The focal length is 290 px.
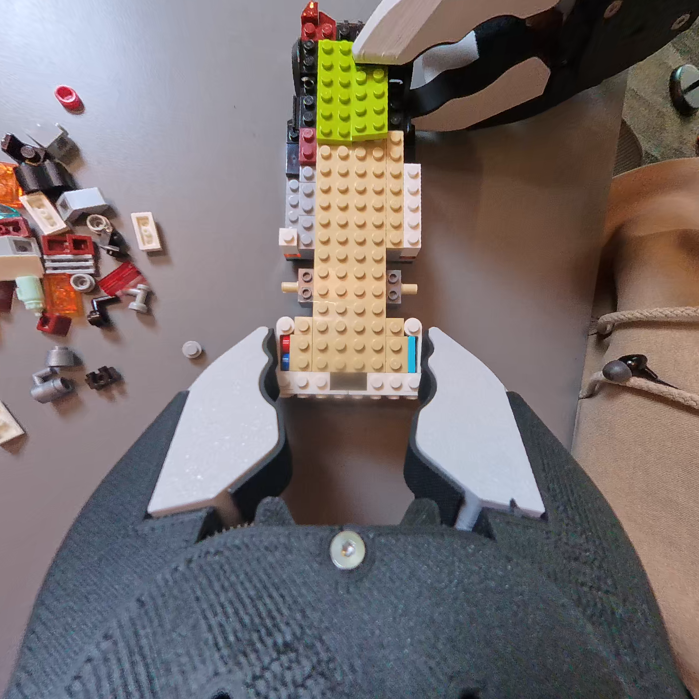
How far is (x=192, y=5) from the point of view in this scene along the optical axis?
14.1 cm

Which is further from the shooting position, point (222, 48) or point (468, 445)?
point (222, 48)

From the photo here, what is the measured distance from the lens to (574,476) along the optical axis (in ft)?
0.218

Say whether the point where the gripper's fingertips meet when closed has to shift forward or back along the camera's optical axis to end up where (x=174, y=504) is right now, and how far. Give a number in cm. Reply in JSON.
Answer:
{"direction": "back", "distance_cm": 8.4}

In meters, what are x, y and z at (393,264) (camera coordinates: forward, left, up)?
(0.171, -0.025, 0.049)

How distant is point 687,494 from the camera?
14.9cm

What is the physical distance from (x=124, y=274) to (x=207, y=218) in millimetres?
45

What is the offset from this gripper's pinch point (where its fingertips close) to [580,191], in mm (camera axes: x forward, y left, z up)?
(76, -174, 110)

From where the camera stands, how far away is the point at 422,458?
7.0 centimetres

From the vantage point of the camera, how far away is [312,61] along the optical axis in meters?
0.135

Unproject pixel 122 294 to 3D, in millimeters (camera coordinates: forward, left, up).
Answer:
(131, 102, 25)

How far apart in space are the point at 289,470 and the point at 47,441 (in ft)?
0.390

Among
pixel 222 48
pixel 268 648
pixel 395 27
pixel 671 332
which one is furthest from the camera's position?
pixel 671 332

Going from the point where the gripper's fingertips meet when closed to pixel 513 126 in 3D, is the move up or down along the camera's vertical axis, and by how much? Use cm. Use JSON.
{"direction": "up", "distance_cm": 14.4}

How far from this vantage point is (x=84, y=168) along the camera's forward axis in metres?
0.128

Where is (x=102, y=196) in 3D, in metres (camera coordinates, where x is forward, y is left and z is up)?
(0.126, 0.106, 0.066)

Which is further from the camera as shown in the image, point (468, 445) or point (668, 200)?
point (668, 200)

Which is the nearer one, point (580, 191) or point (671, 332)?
point (671, 332)

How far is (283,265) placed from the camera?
15.4cm

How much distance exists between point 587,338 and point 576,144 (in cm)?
14.5

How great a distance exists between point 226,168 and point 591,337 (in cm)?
26.7

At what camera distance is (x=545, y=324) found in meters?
0.209

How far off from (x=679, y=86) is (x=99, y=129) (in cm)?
252.5

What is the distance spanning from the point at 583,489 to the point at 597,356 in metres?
0.193

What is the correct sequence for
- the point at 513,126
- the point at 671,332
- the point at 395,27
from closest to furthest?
the point at 395,27 < the point at 671,332 < the point at 513,126

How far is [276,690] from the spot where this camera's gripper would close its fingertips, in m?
0.120

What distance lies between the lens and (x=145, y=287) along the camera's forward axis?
0.130 m
